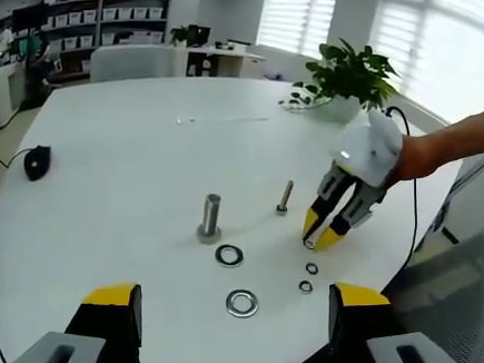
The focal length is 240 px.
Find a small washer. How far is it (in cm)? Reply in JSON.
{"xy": [223, 248], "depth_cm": 30.3}
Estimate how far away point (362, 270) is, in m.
0.298
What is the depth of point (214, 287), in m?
0.254
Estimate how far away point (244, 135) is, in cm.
60.2
